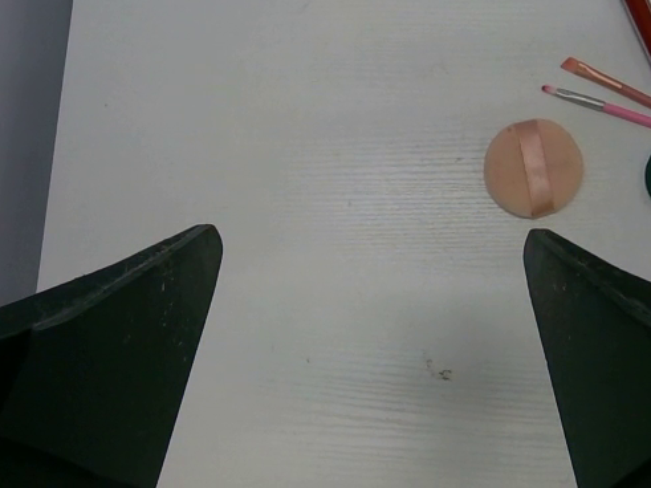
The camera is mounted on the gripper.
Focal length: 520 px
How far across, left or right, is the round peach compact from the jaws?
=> About 8.8 centimeters to the right.
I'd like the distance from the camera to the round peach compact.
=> About 30.5 centimeters from the camera.
